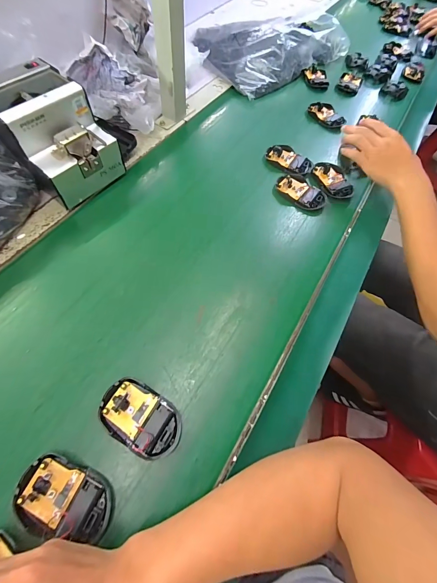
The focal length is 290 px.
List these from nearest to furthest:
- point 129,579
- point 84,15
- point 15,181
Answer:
point 129,579 < point 15,181 < point 84,15

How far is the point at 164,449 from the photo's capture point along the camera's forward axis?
1.192ft

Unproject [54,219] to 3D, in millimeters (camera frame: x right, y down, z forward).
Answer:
(-272, -124, 471)

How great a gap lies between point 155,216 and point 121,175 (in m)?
0.108

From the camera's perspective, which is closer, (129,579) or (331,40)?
(129,579)

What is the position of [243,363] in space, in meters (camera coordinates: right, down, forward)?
(0.033, 0.087, 0.412)

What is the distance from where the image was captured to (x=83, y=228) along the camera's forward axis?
1.549 ft

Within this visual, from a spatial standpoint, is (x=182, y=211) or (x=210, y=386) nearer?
(x=210, y=386)

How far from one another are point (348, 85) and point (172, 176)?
0.546 metres

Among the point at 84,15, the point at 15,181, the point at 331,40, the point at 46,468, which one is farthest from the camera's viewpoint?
the point at 331,40

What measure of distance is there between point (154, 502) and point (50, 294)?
283mm

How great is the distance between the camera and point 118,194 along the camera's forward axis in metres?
0.495

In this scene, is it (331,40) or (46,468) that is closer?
(46,468)

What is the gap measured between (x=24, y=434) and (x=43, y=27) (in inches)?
28.64

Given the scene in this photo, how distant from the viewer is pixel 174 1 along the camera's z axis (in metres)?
0.380

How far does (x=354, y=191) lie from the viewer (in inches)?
21.26

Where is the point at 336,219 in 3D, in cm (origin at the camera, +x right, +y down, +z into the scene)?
(21.7, -13.9, 52.0)

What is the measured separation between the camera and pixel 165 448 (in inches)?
14.34

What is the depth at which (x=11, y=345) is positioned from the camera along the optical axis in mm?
397

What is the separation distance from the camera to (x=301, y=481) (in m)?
0.303

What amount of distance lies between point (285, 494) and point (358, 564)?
0.208ft

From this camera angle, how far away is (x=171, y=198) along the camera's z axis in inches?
20.28
